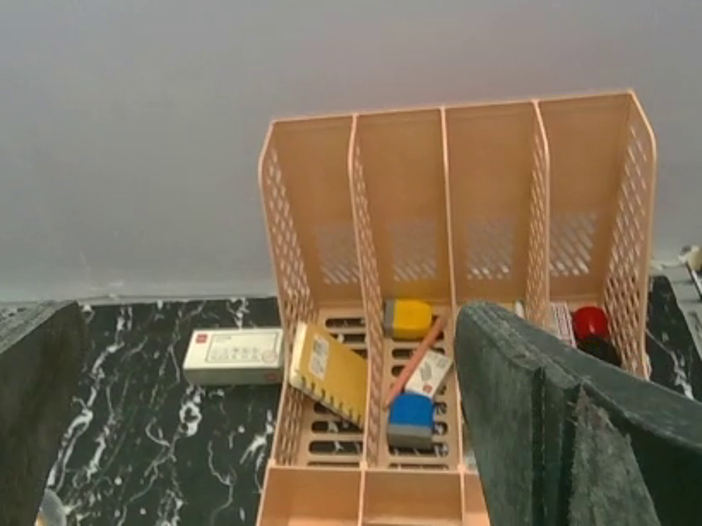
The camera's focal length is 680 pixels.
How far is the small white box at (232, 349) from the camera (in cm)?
77.0
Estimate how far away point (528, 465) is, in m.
0.11
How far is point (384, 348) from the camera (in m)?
0.74
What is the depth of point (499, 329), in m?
0.12
